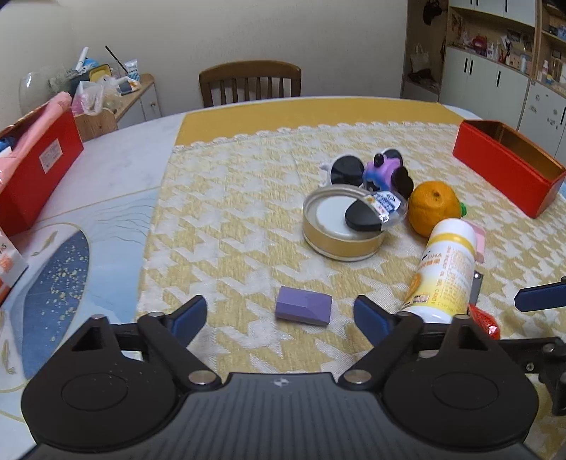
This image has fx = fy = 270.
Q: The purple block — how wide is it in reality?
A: 2.2 centimeters
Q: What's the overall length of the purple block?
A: 3.7 centimeters
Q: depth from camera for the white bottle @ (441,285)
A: 14.1 centimeters
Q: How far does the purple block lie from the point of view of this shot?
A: 17.0 centimeters
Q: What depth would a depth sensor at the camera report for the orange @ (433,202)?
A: 20.2 centimeters
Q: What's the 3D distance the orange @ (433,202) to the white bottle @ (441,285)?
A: 9.2 centimeters
